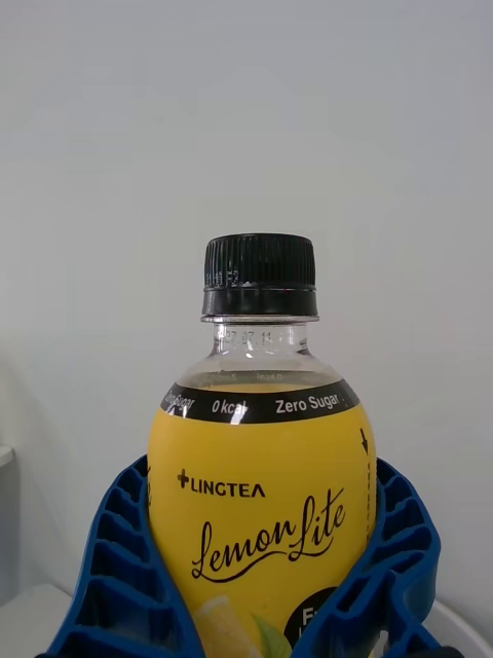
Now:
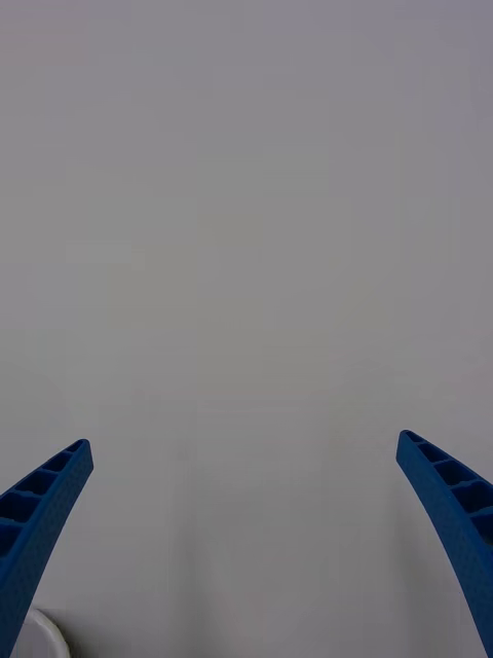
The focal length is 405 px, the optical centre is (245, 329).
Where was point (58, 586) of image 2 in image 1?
[453, 571]
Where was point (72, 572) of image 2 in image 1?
[471, 560]
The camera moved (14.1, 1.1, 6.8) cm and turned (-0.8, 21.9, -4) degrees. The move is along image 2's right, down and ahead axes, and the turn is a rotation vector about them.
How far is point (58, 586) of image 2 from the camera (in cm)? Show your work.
Match in image 1: (453, 571)
Lens distortion: small
Corrected for the turn = (453, 571) rotated by (0.8, -21.9, 4) degrees = (267, 547)
Disparity in x = 267 − 58 = 209 px
Pixels from centre = 267 − 245 = 22 px
Depth = (focal length × move right − pixels from centre × move ahead) ÷ disparity = (405 × 14.1 − 22 × 6.8) ÷ 209 = (5710.5 − 149.6) ÷ 209 = 5560.9 ÷ 209 = 26.6 cm
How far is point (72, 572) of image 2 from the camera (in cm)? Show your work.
Match in image 1: (471, 560)
Lens distortion: small
Corrected for the turn = (471, 560) rotated by (0.8, -21.9, 4) degrees = (282, 535)
Disparity in x = 282 − 72 = 210 px
Pixels from centre = 282 − 245 = 37 px
Depth = (focal length × move right − pixels from centre × move ahead) ÷ disparity = (405 × 14.1 − 37 × 6.8) ÷ 210 = (5710.5 − 251.6) ÷ 210 = 5458.9 ÷ 210 = 26.0 cm
